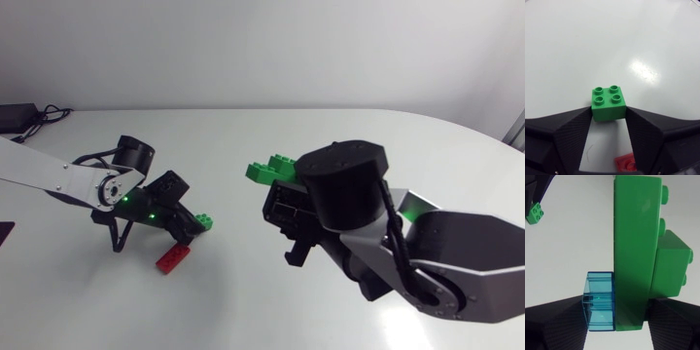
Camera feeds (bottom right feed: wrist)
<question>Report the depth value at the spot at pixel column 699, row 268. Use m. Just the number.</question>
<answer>0.584</answer>
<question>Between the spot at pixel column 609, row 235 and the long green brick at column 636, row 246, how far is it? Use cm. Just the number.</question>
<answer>42.0</answer>
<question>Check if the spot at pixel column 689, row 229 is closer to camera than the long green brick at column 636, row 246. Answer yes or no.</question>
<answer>no</answer>
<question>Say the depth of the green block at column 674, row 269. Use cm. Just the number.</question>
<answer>9.4</answer>
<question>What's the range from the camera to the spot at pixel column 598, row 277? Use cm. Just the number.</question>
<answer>11.9</answer>
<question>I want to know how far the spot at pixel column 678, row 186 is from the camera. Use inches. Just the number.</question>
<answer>22.3</answer>
